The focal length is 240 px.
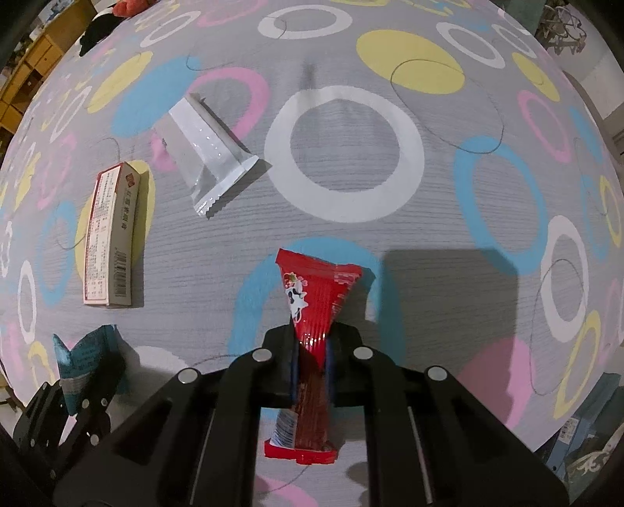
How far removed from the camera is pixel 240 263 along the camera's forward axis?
0.128m

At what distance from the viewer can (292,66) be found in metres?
0.155

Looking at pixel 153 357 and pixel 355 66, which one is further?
pixel 355 66

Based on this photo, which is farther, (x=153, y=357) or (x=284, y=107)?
(x=284, y=107)

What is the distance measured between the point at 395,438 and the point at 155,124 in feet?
0.735

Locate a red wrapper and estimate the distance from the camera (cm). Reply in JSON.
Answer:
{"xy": [312, 300], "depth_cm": 9.5}

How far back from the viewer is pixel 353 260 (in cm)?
12.6

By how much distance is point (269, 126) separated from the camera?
0.144 metres

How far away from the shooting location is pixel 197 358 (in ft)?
0.385

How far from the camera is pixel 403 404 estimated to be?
54 millimetres

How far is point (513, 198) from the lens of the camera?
5.09 inches

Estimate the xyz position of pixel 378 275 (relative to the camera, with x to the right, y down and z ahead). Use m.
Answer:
(0.035, 0.013, 0.125)

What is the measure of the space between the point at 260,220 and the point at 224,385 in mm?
91

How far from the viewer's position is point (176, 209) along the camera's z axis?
135 millimetres

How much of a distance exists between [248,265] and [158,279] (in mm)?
62

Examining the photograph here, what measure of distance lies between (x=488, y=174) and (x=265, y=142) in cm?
15.8

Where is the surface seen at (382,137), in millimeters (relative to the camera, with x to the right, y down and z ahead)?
(45, -73, 140)
